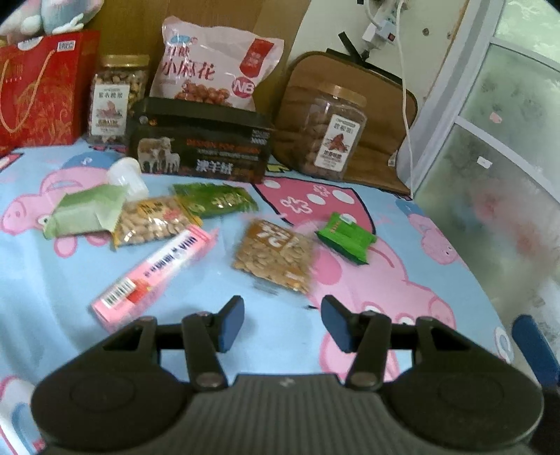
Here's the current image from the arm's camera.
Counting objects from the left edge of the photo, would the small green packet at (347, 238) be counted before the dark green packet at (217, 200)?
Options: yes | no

no

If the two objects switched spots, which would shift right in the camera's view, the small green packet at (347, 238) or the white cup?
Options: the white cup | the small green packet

the white cup

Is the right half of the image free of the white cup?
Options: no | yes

yes

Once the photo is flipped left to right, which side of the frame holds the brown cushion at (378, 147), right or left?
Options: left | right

left

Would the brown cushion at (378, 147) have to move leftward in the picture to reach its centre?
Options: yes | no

yes

